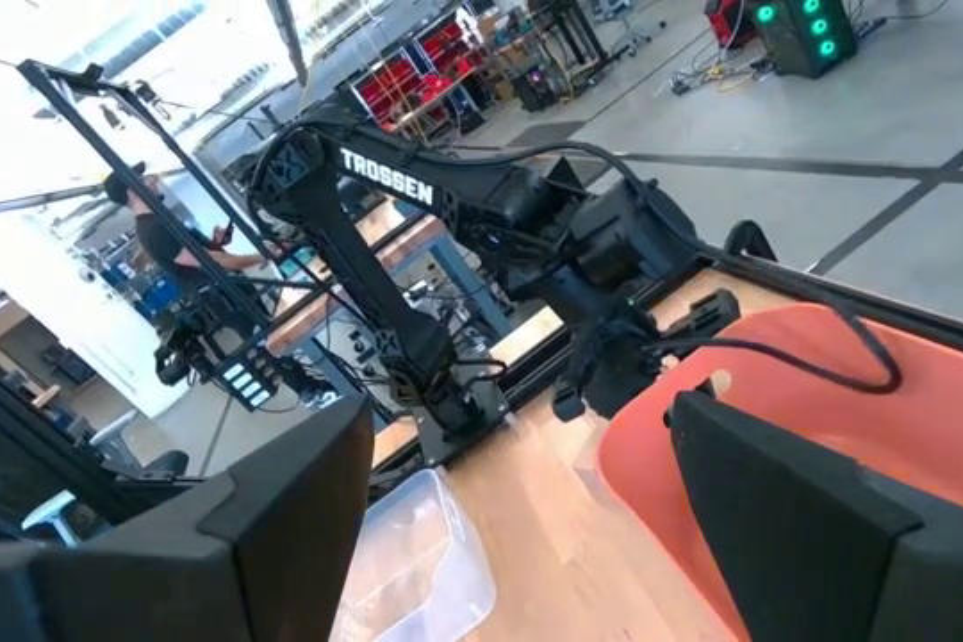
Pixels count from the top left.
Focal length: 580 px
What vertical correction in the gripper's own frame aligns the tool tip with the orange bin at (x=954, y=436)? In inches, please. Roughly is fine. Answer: You'd move 5 in down.
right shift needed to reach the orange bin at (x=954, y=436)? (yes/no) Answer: yes
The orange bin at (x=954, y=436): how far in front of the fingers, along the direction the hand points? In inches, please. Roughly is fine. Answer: It's 8 in.
